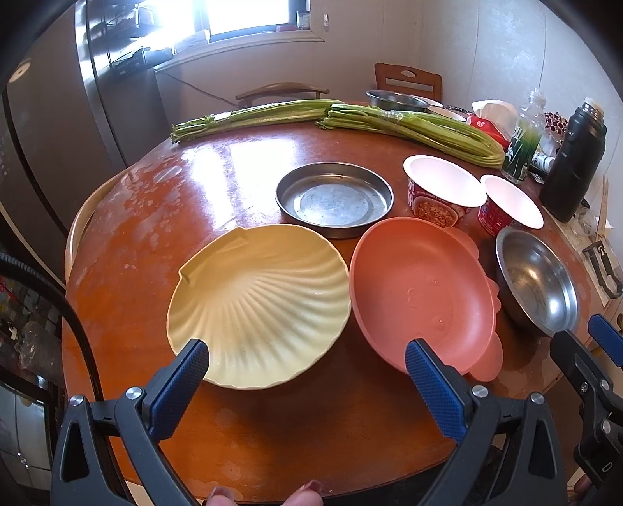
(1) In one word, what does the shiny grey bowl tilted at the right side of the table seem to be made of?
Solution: Metal
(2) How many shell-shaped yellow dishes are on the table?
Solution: Just one
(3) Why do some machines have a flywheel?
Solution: A flywheel stores rotational energy and helps keep the machine's speed steady.
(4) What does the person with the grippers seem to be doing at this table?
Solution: Handling or arranging dishes
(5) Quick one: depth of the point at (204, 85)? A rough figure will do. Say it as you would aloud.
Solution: Eighty-nine centimetres.
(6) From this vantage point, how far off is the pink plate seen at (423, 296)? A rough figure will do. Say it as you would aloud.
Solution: Nineteen centimetres.
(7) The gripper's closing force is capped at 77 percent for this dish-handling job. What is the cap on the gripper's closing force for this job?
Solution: The gripper's closing force is capped at 77 percent.
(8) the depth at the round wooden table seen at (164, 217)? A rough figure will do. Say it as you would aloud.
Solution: Twenty-eight centimetres.
